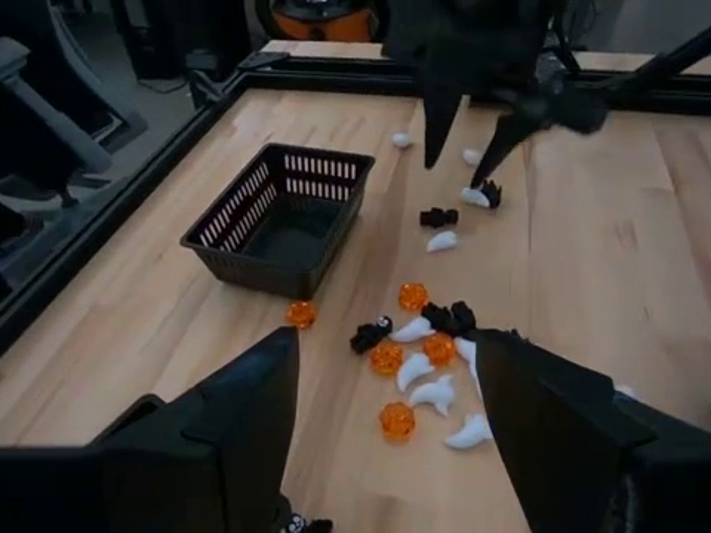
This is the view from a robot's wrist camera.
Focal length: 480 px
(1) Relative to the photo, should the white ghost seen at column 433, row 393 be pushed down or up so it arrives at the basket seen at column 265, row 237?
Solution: up
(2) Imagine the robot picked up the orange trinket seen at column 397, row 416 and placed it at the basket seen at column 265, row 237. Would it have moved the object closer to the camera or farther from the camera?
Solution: farther
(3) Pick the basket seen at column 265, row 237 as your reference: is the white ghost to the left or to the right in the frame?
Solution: right
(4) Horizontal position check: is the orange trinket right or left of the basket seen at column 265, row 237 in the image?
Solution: right
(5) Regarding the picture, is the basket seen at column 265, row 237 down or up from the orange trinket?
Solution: up
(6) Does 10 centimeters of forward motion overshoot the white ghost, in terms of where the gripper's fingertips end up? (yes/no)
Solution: No.
